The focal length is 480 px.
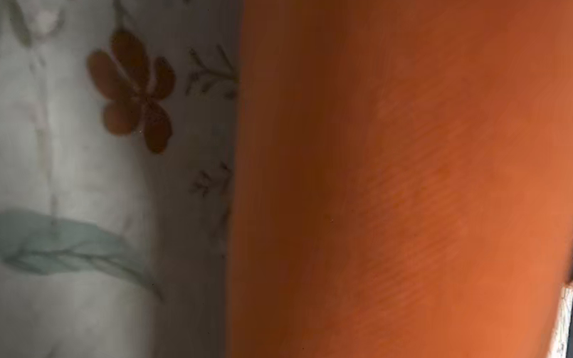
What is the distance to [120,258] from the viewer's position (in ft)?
0.29

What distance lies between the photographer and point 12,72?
7.5 cm

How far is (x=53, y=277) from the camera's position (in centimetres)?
7.9

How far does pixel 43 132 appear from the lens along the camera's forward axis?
0.08m

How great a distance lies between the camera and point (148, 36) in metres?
0.09

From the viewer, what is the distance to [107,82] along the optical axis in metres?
0.09

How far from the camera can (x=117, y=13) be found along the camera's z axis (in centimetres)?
8.8

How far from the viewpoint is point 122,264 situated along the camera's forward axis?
87 mm

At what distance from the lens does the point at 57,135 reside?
0.08m
